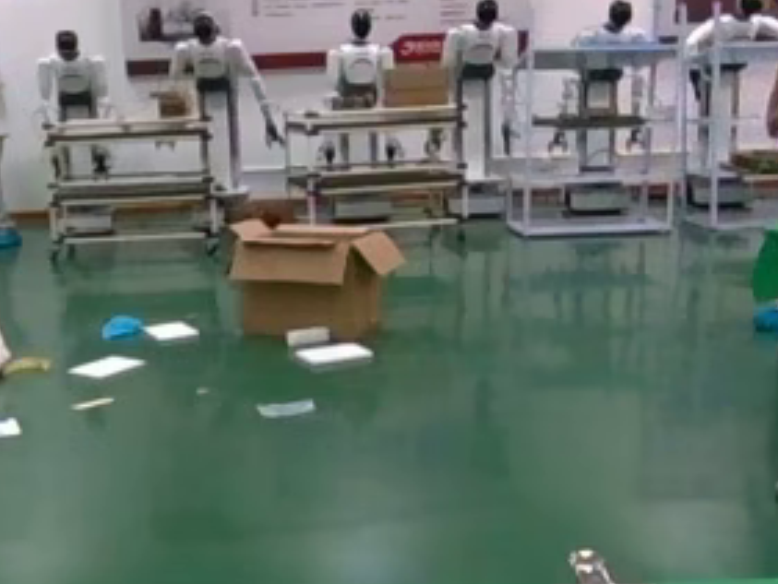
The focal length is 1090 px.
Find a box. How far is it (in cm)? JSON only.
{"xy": [294, 272], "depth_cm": 415.3}
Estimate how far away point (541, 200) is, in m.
5.80
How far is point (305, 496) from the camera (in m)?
2.67
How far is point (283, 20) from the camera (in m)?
6.27
